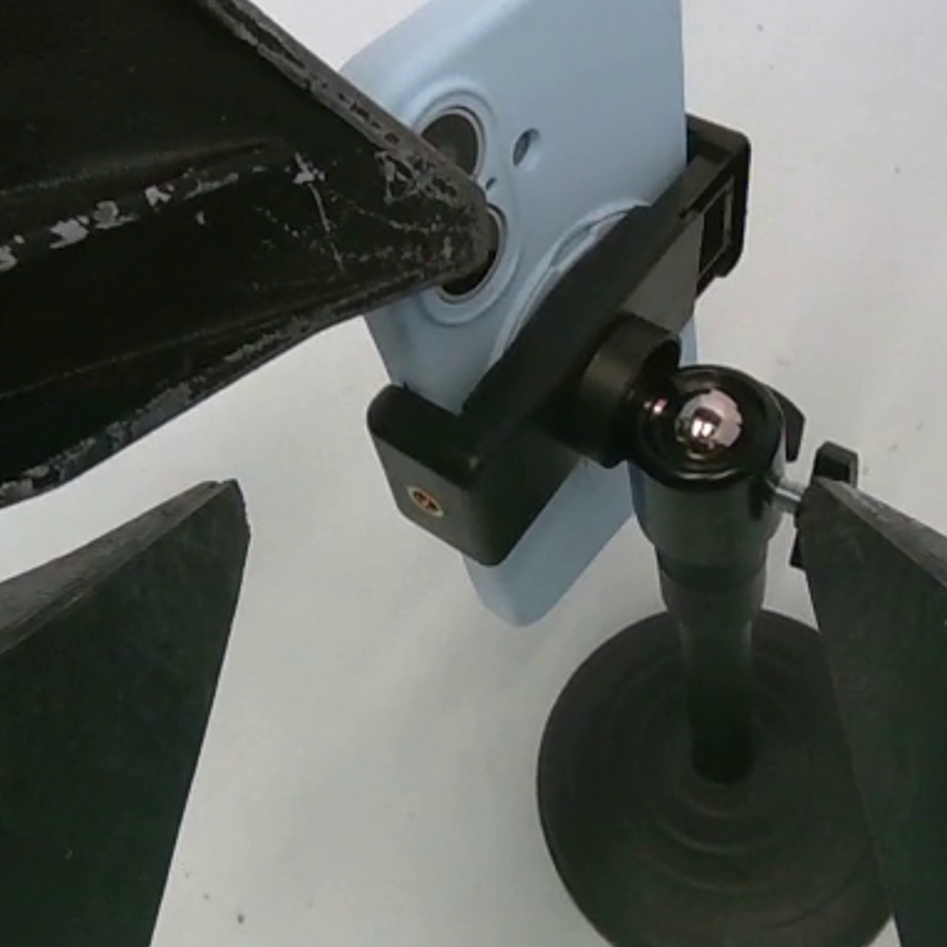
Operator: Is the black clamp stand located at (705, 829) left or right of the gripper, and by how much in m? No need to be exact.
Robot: Right: 0.05 metres.
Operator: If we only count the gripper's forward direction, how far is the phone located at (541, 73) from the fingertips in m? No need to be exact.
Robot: 0.05 metres.
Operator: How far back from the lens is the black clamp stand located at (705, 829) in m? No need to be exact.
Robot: 0.29 metres.
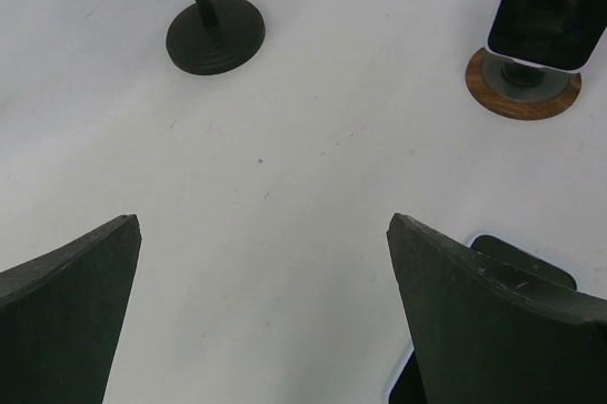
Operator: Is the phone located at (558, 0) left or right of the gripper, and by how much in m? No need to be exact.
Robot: Right: 0.20 metres.
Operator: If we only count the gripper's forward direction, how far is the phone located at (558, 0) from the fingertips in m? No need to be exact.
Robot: 0.20 metres.
